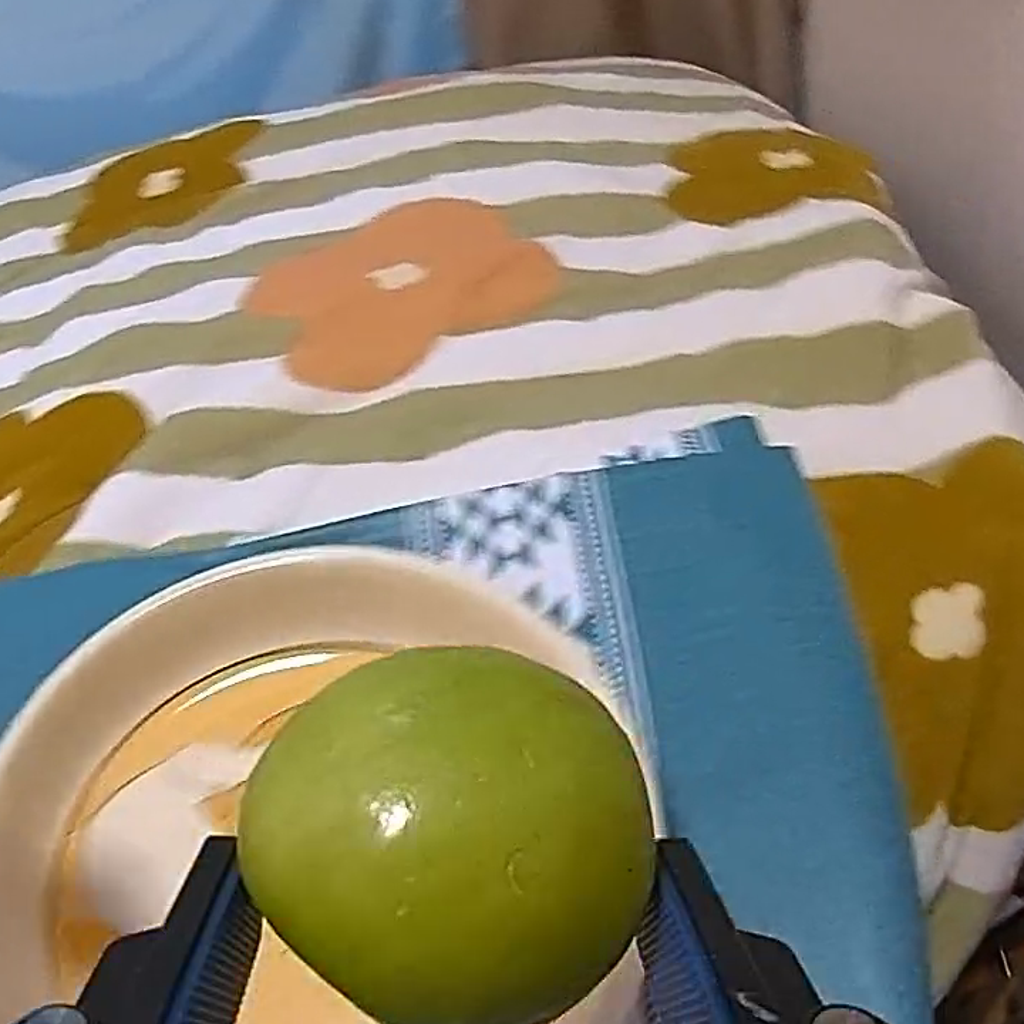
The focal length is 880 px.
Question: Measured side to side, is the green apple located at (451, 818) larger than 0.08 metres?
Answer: No.

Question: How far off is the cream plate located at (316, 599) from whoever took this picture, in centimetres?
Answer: 27.3 centimetres.

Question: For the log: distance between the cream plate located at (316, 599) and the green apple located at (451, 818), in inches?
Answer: 7.5 inches.

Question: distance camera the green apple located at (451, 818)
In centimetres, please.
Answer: 8.9 centimetres.

